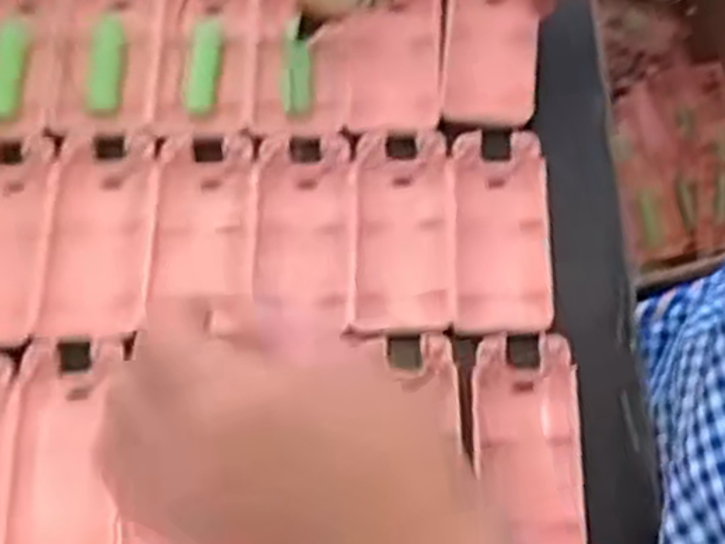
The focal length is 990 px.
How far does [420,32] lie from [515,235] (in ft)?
0.394

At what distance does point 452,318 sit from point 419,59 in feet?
0.439

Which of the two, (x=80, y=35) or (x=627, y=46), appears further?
(x=627, y=46)

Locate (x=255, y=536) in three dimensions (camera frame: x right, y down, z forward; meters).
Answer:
(-0.028, 0.072, 0.297)

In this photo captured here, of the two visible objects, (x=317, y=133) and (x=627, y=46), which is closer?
(x=317, y=133)

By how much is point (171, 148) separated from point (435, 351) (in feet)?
0.513

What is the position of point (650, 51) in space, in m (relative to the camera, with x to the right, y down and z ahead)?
(0.286, -0.219, 0.946)

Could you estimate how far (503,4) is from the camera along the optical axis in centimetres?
51.0

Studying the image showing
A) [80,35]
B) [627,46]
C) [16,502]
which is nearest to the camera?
[16,502]

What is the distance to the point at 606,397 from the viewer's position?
508mm

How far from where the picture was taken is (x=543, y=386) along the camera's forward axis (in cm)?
43.8

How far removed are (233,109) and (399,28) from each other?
0.303ft

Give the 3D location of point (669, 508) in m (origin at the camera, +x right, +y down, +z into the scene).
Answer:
(0.117, 0.089, 0.378)

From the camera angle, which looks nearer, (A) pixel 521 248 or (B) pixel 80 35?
(A) pixel 521 248

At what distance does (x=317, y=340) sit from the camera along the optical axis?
44.0 cm

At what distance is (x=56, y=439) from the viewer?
45.0 cm

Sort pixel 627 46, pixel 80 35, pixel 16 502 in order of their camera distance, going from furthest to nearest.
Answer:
pixel 627 46 > pixel 80 35 > pixel 16 502

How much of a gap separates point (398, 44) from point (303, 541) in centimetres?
27.6

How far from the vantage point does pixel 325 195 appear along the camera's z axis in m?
0.475

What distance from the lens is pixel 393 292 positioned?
0.457 meters

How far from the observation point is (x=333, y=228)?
0.462 m

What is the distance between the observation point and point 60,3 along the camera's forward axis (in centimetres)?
51.0

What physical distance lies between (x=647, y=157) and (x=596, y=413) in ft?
1.444
